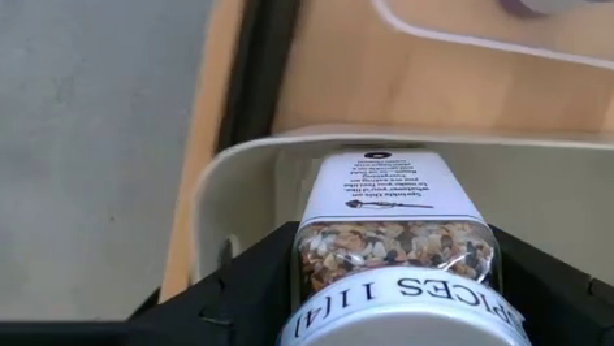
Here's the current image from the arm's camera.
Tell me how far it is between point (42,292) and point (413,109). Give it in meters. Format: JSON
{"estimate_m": 1.397}
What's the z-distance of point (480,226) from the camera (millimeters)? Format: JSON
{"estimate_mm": 86}
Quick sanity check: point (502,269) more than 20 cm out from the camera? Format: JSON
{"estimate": false}
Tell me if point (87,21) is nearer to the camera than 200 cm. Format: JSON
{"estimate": true}
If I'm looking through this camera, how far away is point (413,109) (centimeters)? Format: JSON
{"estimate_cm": 18.9}
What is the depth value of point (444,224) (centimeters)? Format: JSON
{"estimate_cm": 8.4}
